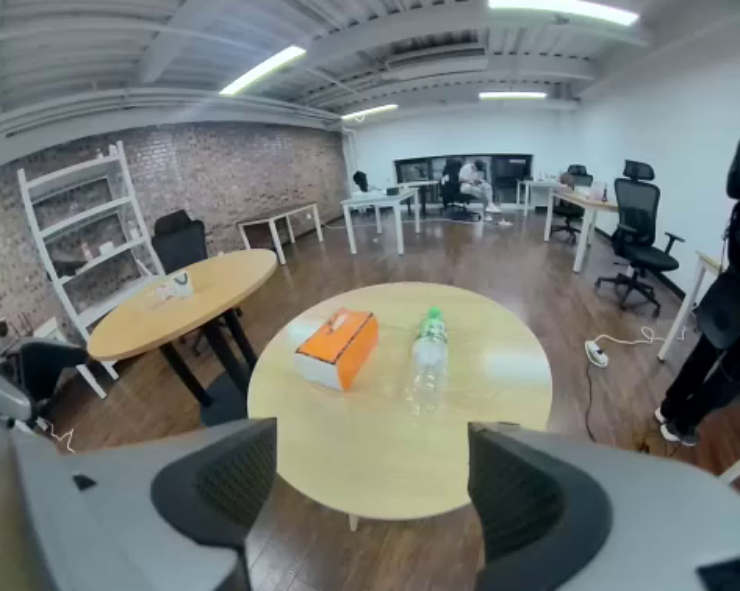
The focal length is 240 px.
I need to know: is the spot at pixel <352, 157> nearer the camera than the spot at pixel <465, 257> is?
No

distance from camera to the spot at pixel <241, 487>? Use a full sentence.
The spot at pixel <241, 487> has a depth from the camera of 5.4 cm.

Which one is closer up, the spot at pixel <190, 408> or the box at <338, 349>? Use a full sentence.
Weighing the spot at pixel <190, 408> against the box at <338, 349> for camera distance, the nearer is the box at <338, 349>.

